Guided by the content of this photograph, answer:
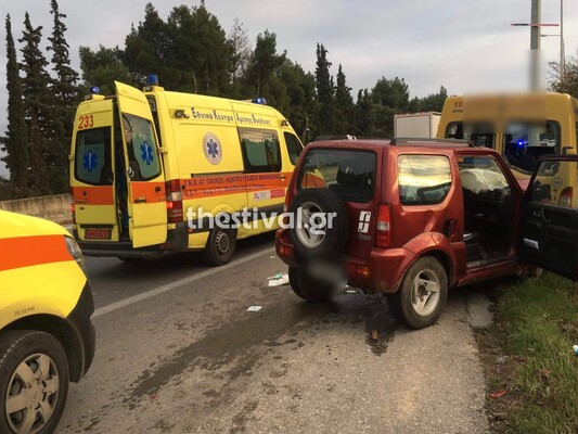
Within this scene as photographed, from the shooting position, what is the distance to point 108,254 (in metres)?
6.55

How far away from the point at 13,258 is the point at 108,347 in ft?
6.47

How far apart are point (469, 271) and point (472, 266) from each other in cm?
10

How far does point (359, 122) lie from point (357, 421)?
5913 cm

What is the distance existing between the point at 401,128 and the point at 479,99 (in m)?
15.6

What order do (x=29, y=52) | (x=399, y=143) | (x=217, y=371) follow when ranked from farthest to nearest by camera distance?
(x=29, y=52) → (x=399, y=143) → (x=217, y=371)

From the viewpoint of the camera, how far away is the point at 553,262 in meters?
4.65

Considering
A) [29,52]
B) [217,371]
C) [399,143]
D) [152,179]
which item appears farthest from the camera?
[29,52]

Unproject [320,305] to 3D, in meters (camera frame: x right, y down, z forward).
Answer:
(0.34, 0.95, 5.32)

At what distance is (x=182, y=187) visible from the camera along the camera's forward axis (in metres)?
6.65

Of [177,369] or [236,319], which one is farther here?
[236,319]

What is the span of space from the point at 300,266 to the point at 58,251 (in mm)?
2376

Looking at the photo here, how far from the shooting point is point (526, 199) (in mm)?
5033

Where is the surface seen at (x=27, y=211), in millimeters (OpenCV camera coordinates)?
(-7262, -166, 13529)

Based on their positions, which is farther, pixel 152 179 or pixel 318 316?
pixel 152 179

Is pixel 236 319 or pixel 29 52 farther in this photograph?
pixel 29 52

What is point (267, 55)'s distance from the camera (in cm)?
3620

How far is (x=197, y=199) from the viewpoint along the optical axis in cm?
692

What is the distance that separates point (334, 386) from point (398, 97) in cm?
6693

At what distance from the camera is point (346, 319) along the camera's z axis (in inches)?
191

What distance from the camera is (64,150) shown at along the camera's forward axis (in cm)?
2273

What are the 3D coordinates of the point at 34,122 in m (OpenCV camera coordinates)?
(-11.78, -4.39, 22.51)

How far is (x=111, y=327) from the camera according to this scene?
4.89 meters
